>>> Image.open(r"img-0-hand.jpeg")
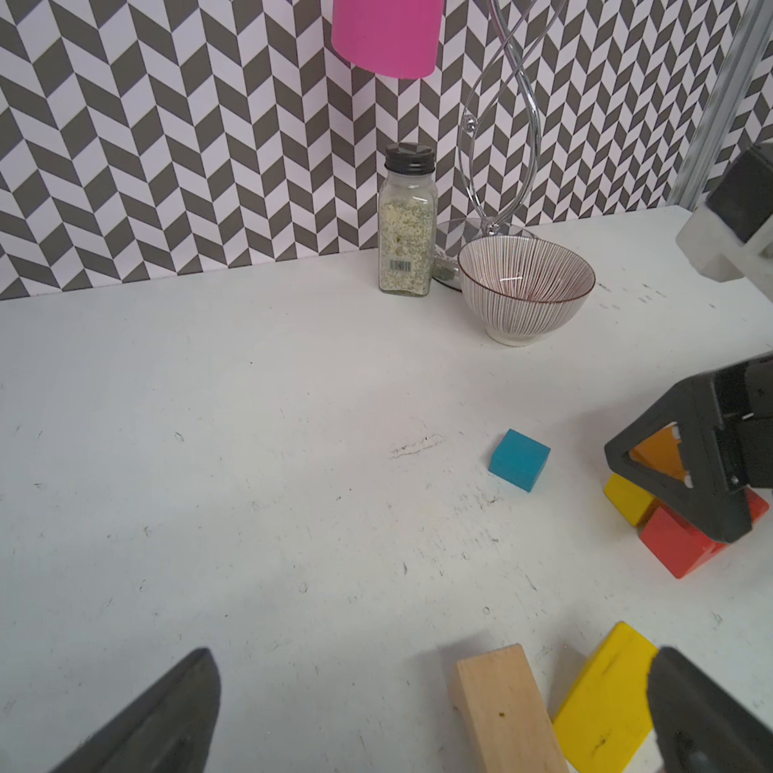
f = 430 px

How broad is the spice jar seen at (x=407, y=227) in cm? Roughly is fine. Around 5 centimeters
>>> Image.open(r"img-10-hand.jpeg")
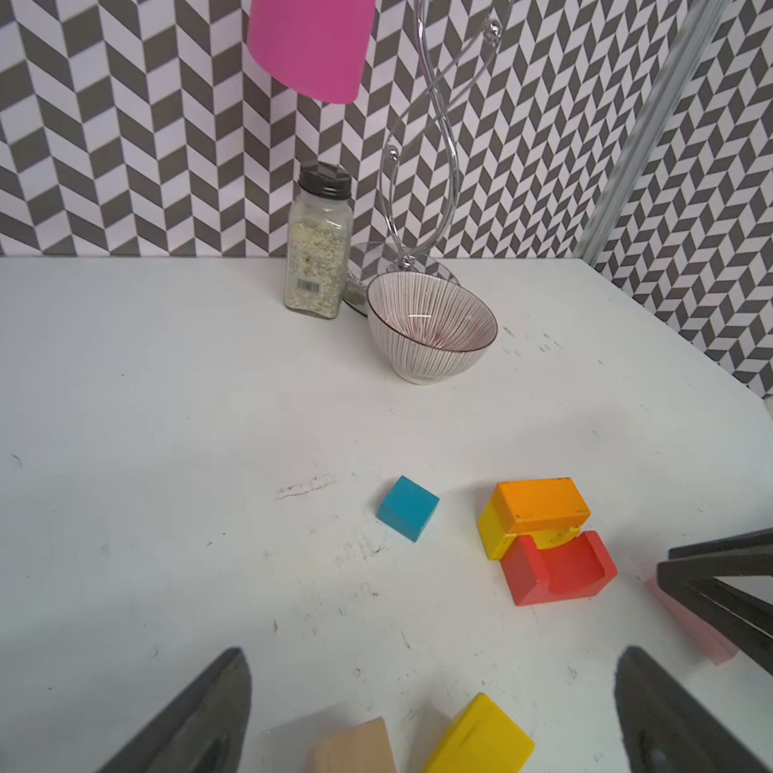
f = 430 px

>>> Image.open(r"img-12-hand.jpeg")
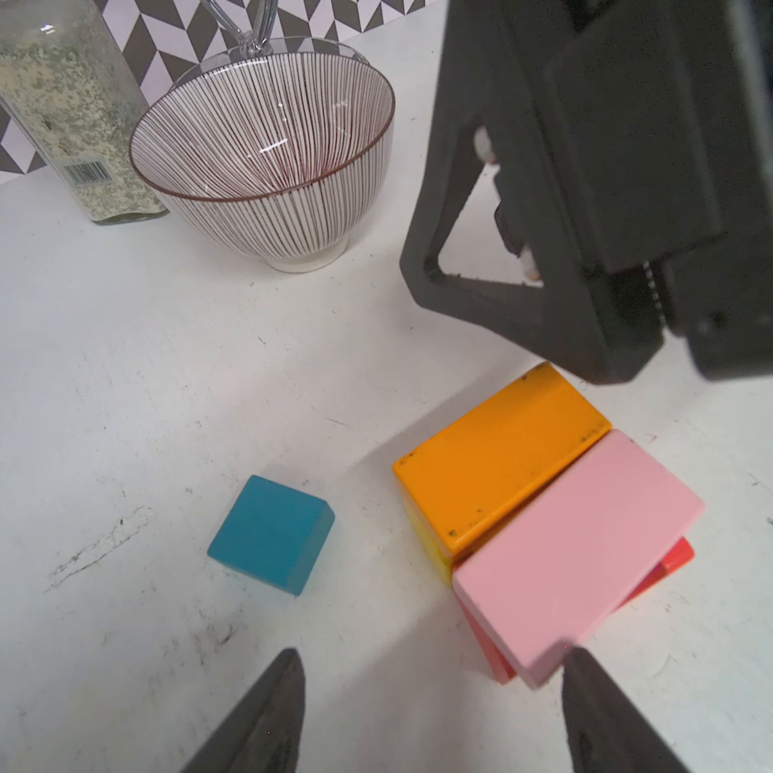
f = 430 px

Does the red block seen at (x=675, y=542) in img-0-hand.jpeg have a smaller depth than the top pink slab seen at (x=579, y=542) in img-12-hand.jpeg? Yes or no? No
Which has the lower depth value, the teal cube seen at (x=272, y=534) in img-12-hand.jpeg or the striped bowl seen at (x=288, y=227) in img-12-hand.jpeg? The teal cube
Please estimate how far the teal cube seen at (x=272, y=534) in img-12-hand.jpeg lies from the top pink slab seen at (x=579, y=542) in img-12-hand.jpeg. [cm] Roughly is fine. Around 10 centimeters
